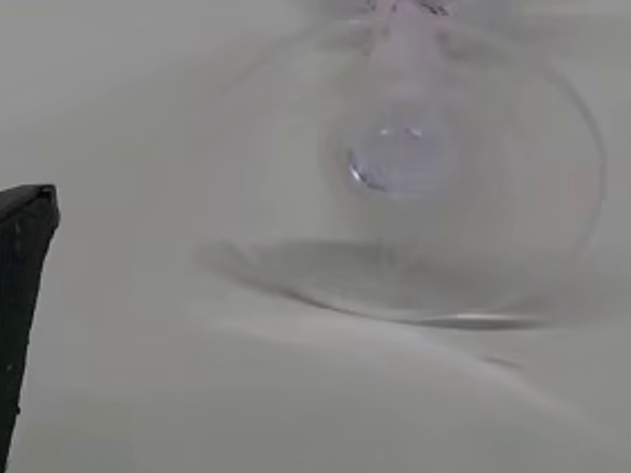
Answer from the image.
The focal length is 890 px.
### What is the depth value of the point at (483, 138)? In millimeters, please.
229 millimeters.

### Estimate the distance between the camera and the point at (122, 149). In millimeters, please.
209 millimeters.

### For the point at (494, 152) and the point at (560, 354), whose distance to the camera is larger?
The point at (494, 152).

### Find the distance between the point at (230, 70) and the camera. In millimeters, please.
237 millimeters.

